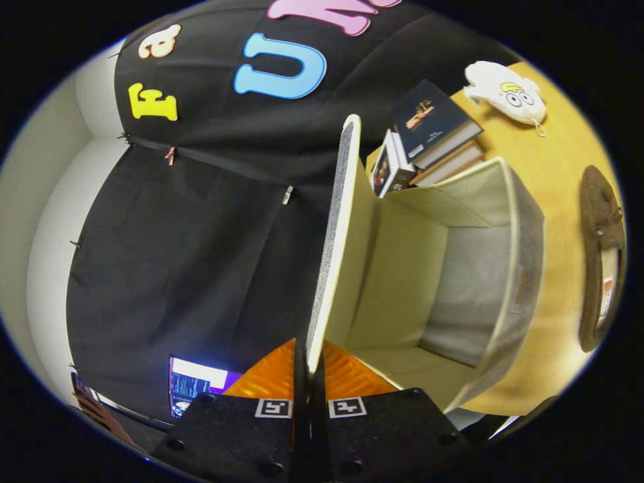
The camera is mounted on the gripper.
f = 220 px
The depth of the storage box seen at [479, 269] is 28cm.
Pixel [446, 357] has a depth from the camera of 26cm.
From pixel [219, 313] to the stacked dark hardcover books seen at [432, 124] it is 104cm.
Out of the stacked dark hardcover books seen at [432, 124] and pixel [281, 176], the one further from the camera is pixel [281, 176].
Pixel [219, 313] sits 84cm from the camera.
